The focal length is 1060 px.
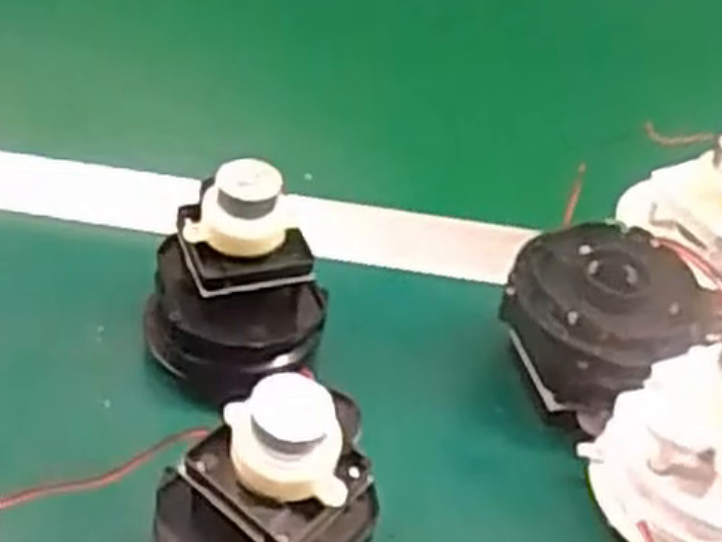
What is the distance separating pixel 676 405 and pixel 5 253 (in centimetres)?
26.7

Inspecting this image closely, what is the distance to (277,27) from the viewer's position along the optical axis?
959 mm

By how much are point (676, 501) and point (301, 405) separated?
14.0 centimetres

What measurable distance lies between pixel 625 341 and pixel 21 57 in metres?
0.748

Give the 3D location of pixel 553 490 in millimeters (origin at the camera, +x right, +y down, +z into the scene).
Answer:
(69, 80, 411)

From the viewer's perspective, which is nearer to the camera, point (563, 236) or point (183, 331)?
point (183, 331)

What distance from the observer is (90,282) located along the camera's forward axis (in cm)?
43.6

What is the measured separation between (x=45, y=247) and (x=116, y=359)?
6.4 centimetres

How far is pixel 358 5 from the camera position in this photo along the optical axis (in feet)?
2.978

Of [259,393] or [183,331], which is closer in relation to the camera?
[259,393]

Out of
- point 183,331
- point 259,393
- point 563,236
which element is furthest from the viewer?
point 563,236

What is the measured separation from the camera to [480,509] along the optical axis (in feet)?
1.313

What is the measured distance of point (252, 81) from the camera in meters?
1.056

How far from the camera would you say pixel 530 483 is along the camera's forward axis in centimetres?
41.2

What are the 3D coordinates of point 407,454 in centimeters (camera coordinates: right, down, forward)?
(1.6, 6.8, 40.9)

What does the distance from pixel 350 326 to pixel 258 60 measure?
24.71 inches

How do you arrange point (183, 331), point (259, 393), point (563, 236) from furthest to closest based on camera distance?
point (563, 236) > point (183, 331) > point (259, 393)

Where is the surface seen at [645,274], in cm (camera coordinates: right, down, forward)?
(10.3, 0.0, 41.2)

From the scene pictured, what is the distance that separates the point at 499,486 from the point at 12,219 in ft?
0.763

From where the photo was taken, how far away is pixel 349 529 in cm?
34.1

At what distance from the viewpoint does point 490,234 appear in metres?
0.500

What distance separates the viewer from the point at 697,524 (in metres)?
0.370
